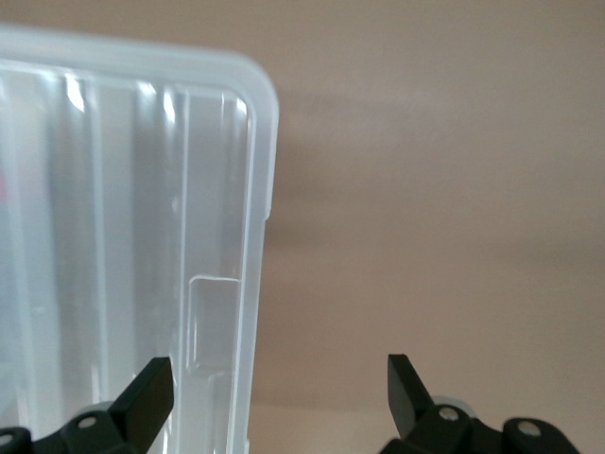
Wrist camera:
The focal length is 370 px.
> Depth reading at pixel (150, 69)?
22.5 centimeters
> Depth of pixel (241, 198) from the viewer?
25.0 centimeters
> Range to pixel (255, 360)?
49.8 centimeters
> What's the z-distance of pixel (354, 61) from the camera?
39.9 centimeters
